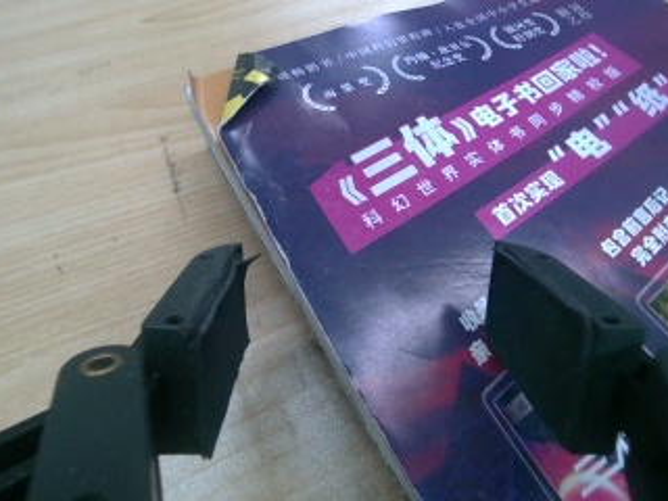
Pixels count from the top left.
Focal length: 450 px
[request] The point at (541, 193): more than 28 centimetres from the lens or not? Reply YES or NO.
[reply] NO
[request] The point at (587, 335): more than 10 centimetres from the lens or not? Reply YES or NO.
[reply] NO
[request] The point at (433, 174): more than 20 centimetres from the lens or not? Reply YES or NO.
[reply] NO
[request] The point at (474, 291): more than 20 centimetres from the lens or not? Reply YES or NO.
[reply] NO
